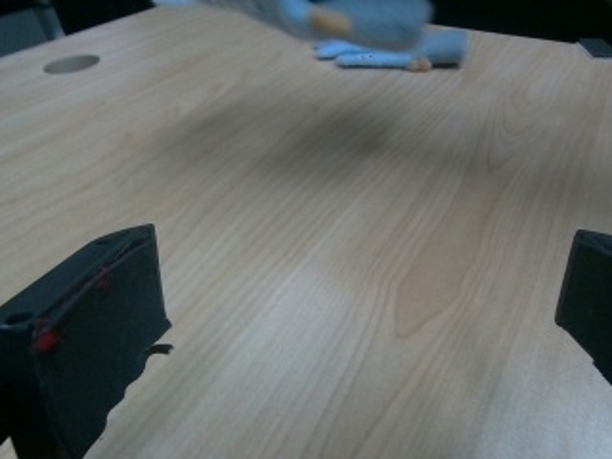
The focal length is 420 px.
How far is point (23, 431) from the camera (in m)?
0.060
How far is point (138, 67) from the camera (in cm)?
38.0
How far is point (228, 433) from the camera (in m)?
0.132
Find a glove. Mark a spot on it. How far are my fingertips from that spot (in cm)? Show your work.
Where the fingertips would meet: at (356, 257), depth ≈ 11.4 cm
Glove: at (440, 52), depth ≈ 34.4 cm
Forward = object depth − fingertip depth = 34.4 − 11.4 = 23.0 cm
Right of the fingertips ≈ 9.0 cm
Down from the fingertips ≈ -15.5 cm
Distance = √(forward² + right² + down²) = √(23.0² + 9.0² + (-15.5)²) = 29.2 cm
